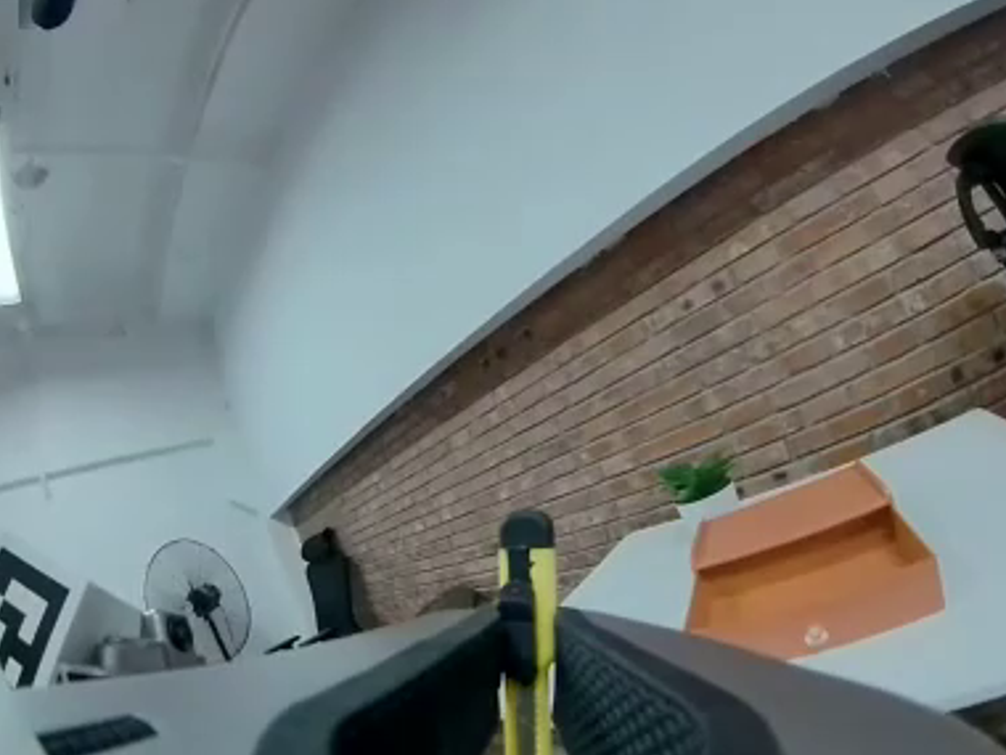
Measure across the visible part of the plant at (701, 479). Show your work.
True size ≈ 11.2 cm
Opposite edges: (665, 487), (730, 473)
Size in the image = sqrt((730 - 665)^2 + (487 - 473)^2) = 66 px
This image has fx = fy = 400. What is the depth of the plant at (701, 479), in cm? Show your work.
Distance = focal length * true size / size in the image = 400 * 11.2 / 66 = 67.9 cm
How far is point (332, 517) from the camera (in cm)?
224.3
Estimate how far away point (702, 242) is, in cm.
87.4
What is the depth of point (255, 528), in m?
2.544
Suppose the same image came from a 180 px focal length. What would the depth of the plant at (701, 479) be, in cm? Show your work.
Distance = focal length * true size / size in the image = 180 * 11.2 / 66 = 30.5 cm
